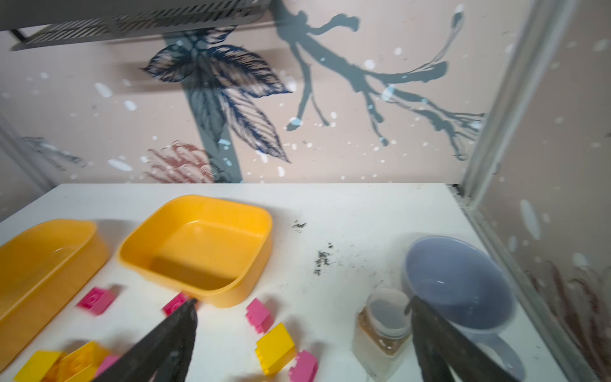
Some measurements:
Question: Along the viewing direction, how far away is the spot at (x=80, y=28)?
Answer: About 31.6 cm.

Question: Calculate the distance from the small jar seen at (x=383, y=324) to the grey-blue bowl seen at (x=459, y=284).
Answer: About 17.8 cm.

Question: Distance of the spot at (x=406, y=104) from the lens?
Answer: About 44.5 cm.

Question: Depth of the small jar seen at (x=383, y=324) from the viewer?
Answer: About 19.6 cm.

